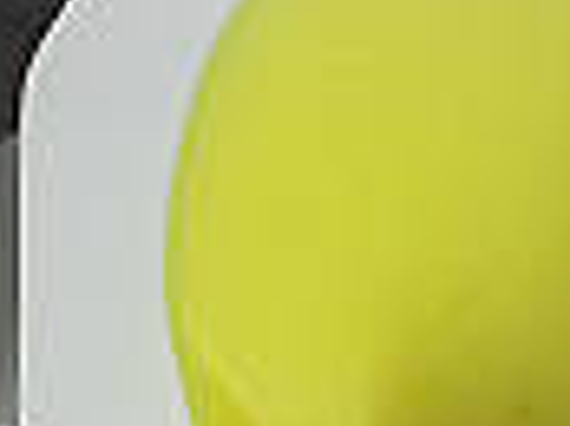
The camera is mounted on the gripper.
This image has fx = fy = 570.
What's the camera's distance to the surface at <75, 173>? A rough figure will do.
0.28 m
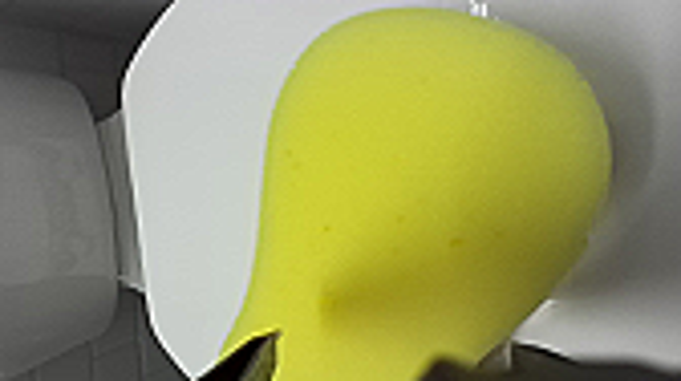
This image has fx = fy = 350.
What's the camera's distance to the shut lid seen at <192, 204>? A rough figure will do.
0.29 m
